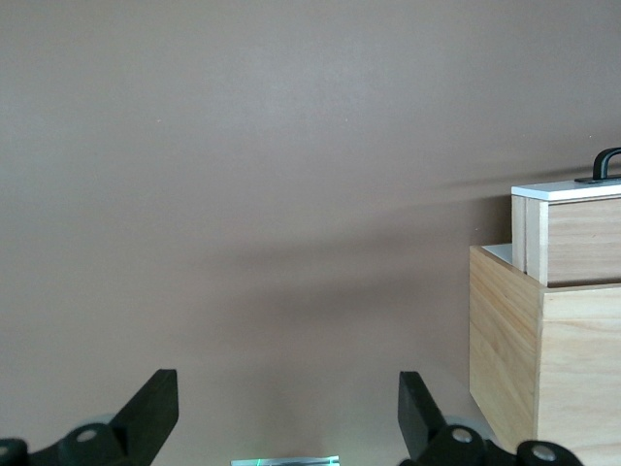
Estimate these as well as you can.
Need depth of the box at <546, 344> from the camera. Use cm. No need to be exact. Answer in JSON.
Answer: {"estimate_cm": 39}
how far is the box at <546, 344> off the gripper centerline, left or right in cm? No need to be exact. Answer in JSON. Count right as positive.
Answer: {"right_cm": 25}
